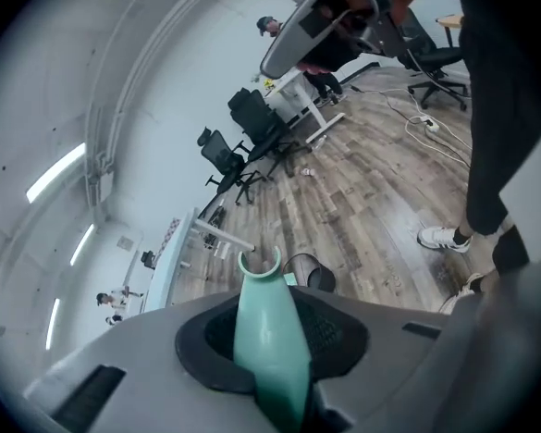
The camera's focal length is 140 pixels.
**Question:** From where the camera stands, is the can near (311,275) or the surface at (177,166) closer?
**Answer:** Pretty sure it's the can near (311,275).

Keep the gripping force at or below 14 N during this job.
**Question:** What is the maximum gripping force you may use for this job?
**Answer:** 14 N

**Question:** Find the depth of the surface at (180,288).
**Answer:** The depth is 2.63 meters.

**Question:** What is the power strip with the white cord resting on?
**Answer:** The floor

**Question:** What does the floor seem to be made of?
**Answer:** Wood or wood-look planks

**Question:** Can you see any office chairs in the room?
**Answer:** Yes, there are black office chairs in the room.

